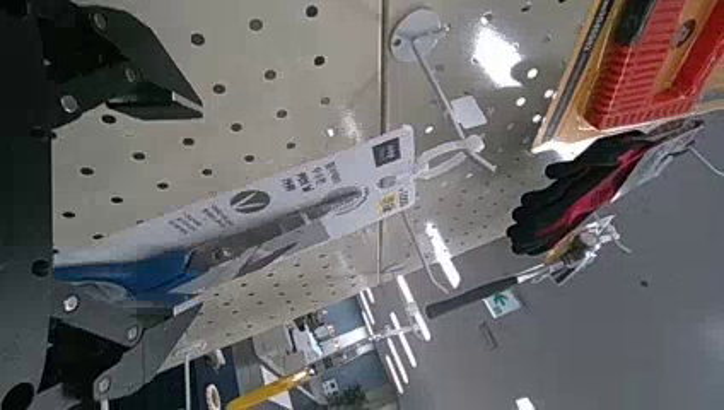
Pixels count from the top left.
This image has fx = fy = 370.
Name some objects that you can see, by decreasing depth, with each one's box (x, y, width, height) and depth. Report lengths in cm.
1. black and red glove: [507, 132, 149, 123]; 34.0 cm
2. metal pegboard hook: [391, 9, 106, 164]; 22.0 cm

